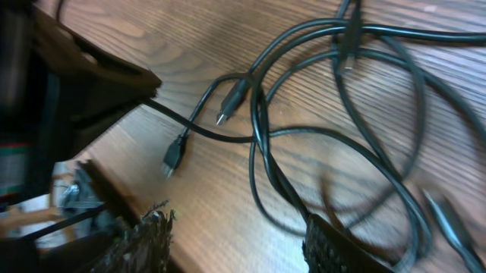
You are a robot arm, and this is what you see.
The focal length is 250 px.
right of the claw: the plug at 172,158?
nope
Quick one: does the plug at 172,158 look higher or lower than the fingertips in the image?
higher
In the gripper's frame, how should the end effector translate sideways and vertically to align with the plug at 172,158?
0.070 m to the left; 0.054 m down
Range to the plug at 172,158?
approximately 0.248 m
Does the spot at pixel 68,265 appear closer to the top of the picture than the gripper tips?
nope
